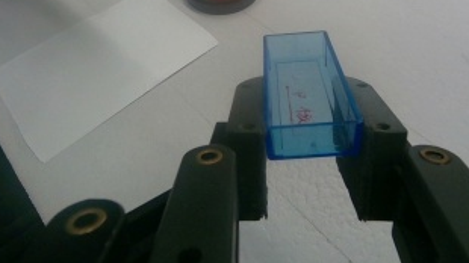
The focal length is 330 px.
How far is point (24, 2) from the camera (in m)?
0.298
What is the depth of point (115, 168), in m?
0.205
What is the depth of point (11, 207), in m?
0.198
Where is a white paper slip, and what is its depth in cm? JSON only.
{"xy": [68, 83], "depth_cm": 24.3}
